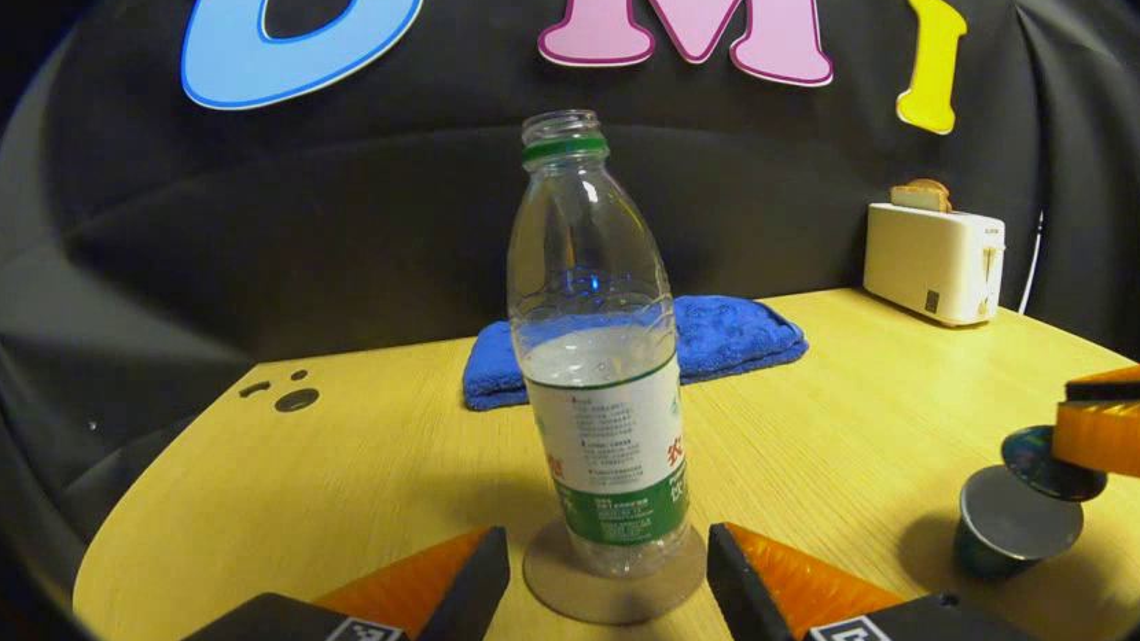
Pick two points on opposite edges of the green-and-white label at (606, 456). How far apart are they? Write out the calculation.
Real size: about 5.1 cm
Opposite edges: (549, 465), (682, 446)
Size in the image = sqrt((682 - 549)^2 + (465 - 446)^2) = 134 px
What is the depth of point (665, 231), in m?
0.501
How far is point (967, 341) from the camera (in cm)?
44.0
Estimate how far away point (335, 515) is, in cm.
23.1
